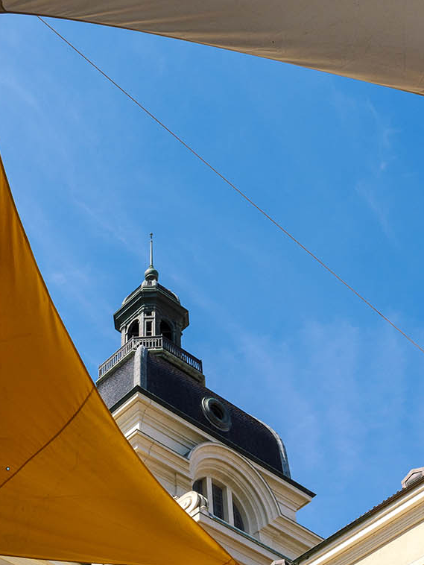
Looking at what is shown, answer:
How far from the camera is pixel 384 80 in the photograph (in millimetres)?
4613

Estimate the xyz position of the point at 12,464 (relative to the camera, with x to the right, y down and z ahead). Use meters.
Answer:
(-1.17, 1.07, 5.67)

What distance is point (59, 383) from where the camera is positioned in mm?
5671

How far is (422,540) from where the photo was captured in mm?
13314

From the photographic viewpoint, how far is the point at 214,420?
28990mm

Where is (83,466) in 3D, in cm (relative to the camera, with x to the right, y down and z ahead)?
(-77, 110, 577)

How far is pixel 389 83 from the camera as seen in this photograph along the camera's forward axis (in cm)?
461

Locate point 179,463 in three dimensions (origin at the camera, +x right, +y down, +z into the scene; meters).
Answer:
(-0.88, 4.81, 25.83)

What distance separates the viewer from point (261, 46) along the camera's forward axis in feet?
14.6

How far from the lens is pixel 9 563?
45.5ft

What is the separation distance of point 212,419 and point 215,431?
773 mm

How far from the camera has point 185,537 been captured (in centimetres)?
590

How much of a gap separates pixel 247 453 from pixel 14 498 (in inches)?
909

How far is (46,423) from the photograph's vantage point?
224 inches
